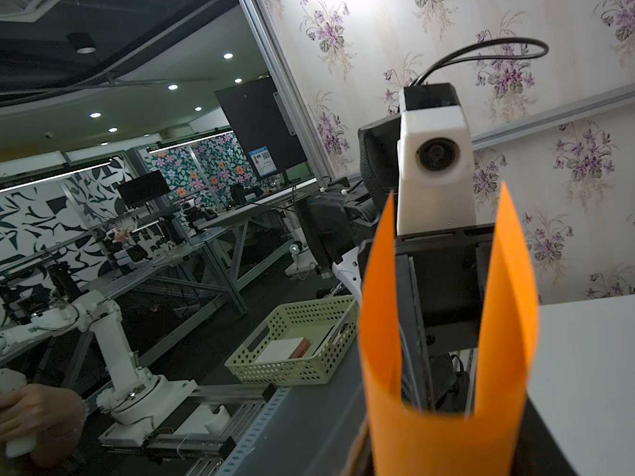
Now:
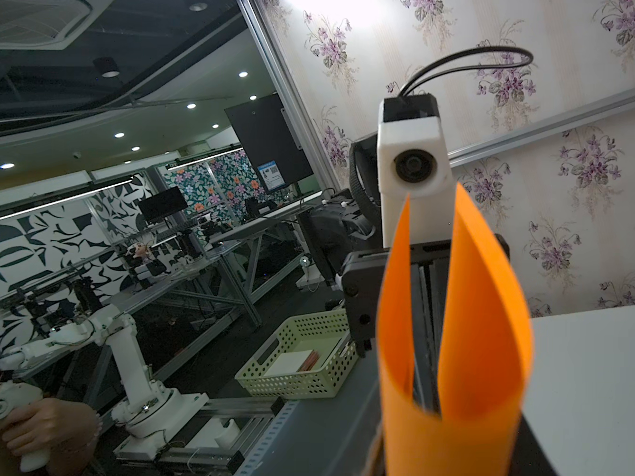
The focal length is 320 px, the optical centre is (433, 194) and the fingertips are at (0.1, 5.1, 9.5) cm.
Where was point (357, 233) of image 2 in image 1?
[361, 220]
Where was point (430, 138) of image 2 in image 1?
[455, 127]
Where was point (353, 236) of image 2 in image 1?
[356, 223]
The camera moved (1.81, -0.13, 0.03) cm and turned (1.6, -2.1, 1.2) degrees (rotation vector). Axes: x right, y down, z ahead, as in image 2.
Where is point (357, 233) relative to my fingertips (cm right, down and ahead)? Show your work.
Match in image 1: (361, 220)
Lens distortion: small
Corrected for the turn = (361, 220) rotated by (-1.6, 2.1, -1.2) degrees = (374, 230)
Disparity in x = 374 - 357 = 17 px
Pixels from centre = 374 - 433 = -59 px
Depth = (focal length * move right - pixels from centre * move ahead) / disparity = (320 * 1.81 - (-59) * 0.03) / 17 = (579.2 - (-1.77)) / 17 = 580.97 / 17 = 34.2 cm
Right of the camera: about -8.1 cm
Down from the camera: about 3.9 cm
Offset = (right, down, depth) - fingertips = (-8.1, 3.9, 34.2) - (0.1, 5.1, 9.5) = (-8.2, -1.2, 24.7) cm
Between the fingers? no
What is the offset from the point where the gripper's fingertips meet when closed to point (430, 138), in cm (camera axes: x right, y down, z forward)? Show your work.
Match in image 1: (455, 127)
Lens distortion: small
Corrected for the turn = (455, 127) rotated by (-1.6, 2.1, -1.2) degrees = (465, 136)
Disparity in x = 465 - 430 = 35 px
Pixels from centre = 465 - 433 = 32 px
Depth = (focal length * move right - pixels from centre * move ahead) / disparity = (320 * 1.81 - 32 * 0.03) / 35 = (579.2 - 0.96) / 35 = 578.24 / 35 = 16.5 cm
Right of the camera: about -0.2 cm
Down from the camera: about -2.7 cm
Offset = (right, down, depth) - fingertips = (-0.2, -2.7, 16.5) - (0.1, 5.1, 9.5) = (-0.3, -7.8, 7.0) cm
Between the fingers? no
